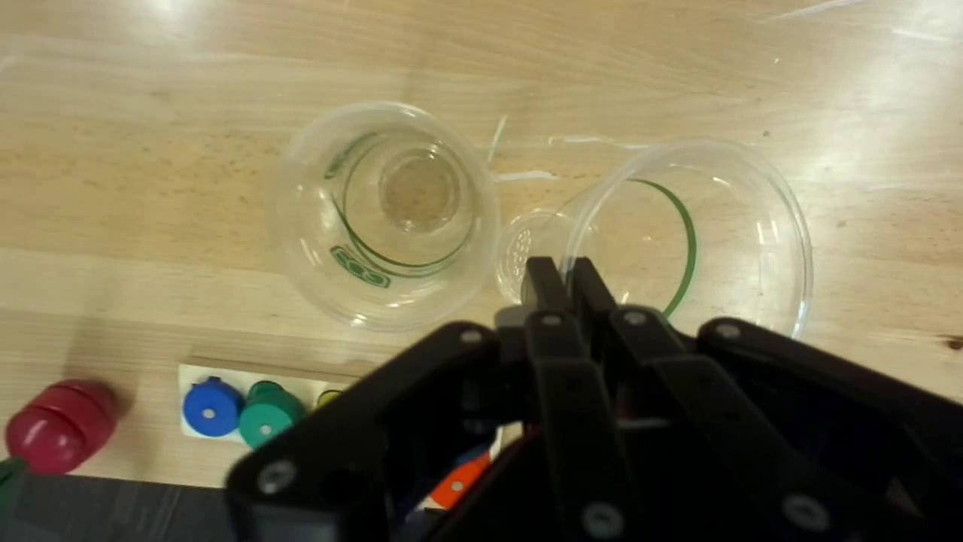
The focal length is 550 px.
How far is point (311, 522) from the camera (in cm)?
8.0
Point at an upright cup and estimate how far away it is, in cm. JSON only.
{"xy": [387, 218], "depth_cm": 33.6}
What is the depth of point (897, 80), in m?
0.303
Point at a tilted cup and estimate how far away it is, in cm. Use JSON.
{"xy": [670, 232], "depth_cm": 34.4}
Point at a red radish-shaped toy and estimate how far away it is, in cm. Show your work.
Location: (68, 424)
Edge pixels: (39, 394), (90, 457)
Size in pixels = √((90 - 39)² + (457 - 394)²) = 81 px
Actual size ≈ 5.0 cm
Distance = focal length · actual size / size in pixels = 550 · 5.0 / 81 = 34.0 cm
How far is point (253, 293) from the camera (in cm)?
35.4
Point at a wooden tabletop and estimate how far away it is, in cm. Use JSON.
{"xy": [639, 60], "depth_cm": 30.9}
